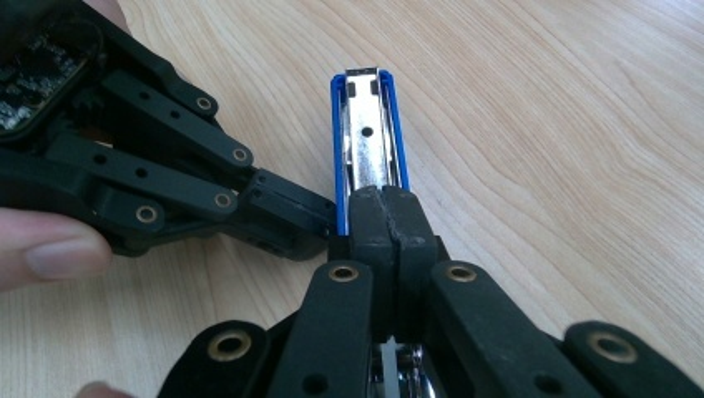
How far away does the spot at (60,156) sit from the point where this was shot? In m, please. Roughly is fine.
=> 0.09
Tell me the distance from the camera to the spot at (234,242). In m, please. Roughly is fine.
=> 0.16
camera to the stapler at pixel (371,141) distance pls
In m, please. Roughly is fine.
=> 0.11
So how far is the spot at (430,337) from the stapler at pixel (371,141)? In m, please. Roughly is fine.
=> 0.06
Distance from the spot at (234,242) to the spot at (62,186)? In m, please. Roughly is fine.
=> 0.08
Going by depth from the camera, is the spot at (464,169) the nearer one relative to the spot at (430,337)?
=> No
